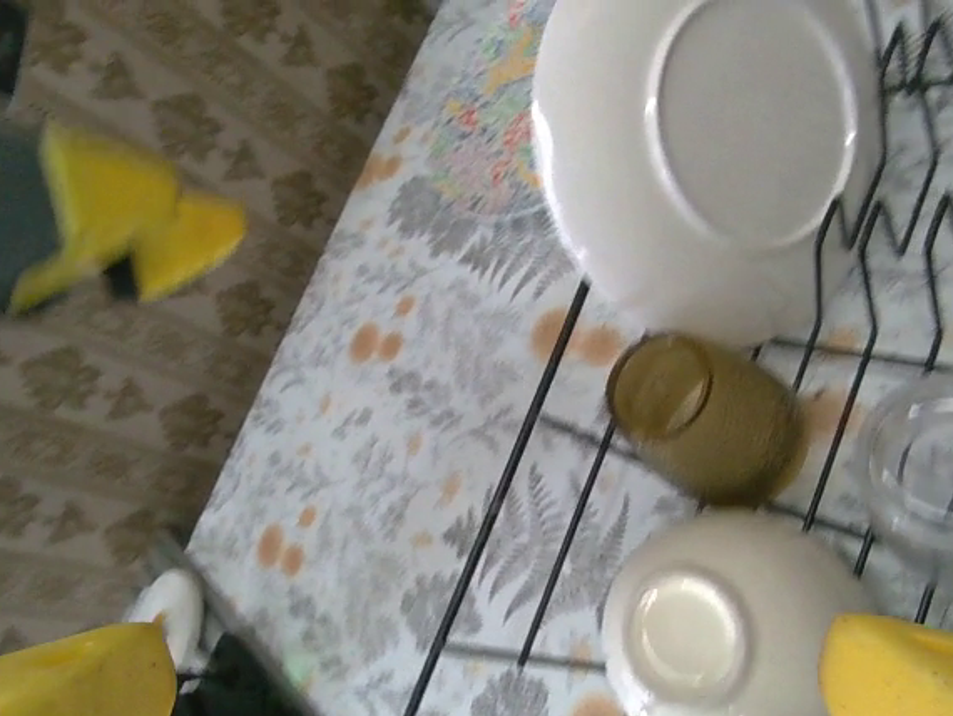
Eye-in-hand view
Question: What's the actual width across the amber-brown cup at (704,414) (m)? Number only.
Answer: 0.059

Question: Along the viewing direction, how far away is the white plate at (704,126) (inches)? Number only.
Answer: 10.9

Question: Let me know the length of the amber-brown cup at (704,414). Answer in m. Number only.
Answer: 0.093

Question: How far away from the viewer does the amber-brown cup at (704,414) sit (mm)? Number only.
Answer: 253

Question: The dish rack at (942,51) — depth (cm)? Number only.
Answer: 34.6

